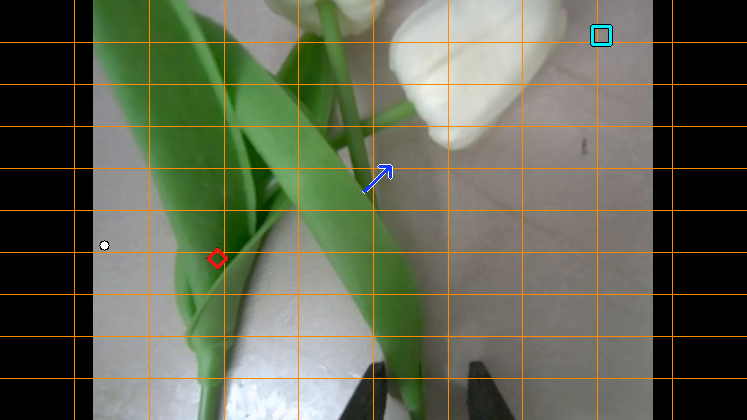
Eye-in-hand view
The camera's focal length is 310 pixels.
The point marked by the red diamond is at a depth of 3.6 in.
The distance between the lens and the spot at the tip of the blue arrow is 3.9 in.
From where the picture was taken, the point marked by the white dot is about 5.0 in away.
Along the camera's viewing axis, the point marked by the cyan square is 3.3 in out.
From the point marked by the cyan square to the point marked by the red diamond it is 5.0 in.
